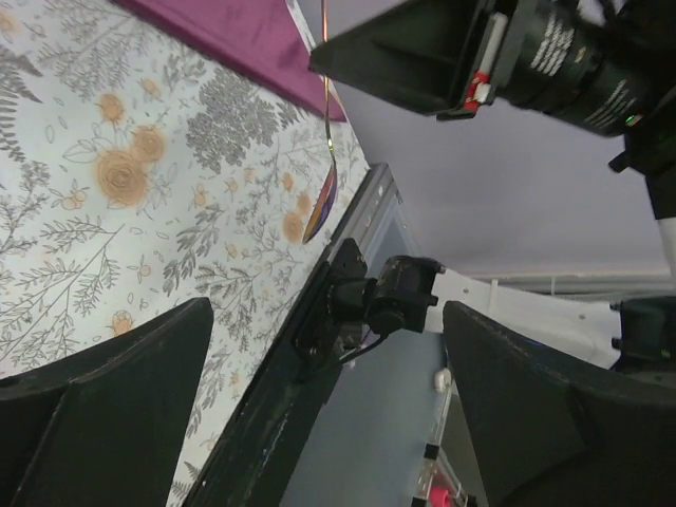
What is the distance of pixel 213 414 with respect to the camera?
395 millimetres

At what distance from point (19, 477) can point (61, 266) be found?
27.3 cm

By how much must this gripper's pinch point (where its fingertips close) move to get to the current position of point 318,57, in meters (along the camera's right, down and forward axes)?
(-0.005, -0.131, 0.083)

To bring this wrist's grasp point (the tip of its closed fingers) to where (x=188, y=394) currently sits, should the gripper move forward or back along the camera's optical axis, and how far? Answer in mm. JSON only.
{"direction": "back", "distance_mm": 24}

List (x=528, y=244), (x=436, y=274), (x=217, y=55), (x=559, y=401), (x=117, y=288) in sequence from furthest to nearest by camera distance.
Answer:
1. (x=528, y=244)
2. (x=436, y=274)
3. (x=217, y=55)
4. (x=117, y=288)
5. (x=559, y=401)

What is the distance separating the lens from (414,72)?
0.779 feet

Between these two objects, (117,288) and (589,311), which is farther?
(589,311)

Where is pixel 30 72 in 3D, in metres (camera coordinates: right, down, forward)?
(-0.206, -0.127, 0.281)

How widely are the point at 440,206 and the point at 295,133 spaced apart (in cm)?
34.9

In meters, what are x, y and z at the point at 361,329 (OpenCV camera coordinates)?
(0.048, 0.108, 0.623)

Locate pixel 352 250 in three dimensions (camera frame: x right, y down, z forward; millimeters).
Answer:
(33, -10, 617)

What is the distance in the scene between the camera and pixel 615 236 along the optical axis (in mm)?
680

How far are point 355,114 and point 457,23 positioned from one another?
47.0 centimetres

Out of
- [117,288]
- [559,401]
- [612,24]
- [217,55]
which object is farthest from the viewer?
[217,55]

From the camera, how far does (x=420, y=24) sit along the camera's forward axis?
0.753ft

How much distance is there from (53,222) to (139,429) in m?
0.254

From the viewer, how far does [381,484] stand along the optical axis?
0.669 m

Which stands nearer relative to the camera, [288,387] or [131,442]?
[131,442]

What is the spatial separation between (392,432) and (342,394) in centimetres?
18.8

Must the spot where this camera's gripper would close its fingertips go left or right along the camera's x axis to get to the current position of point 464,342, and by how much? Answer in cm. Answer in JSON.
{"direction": "right", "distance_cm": 4.2}

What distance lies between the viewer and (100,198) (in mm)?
317

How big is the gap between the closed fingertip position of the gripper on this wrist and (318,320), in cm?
38.8

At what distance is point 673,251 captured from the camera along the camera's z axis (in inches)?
12.03

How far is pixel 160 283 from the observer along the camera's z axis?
356 mm

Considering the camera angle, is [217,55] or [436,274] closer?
[217,55]

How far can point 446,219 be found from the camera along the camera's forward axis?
0.780m

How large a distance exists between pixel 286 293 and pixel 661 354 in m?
0.385
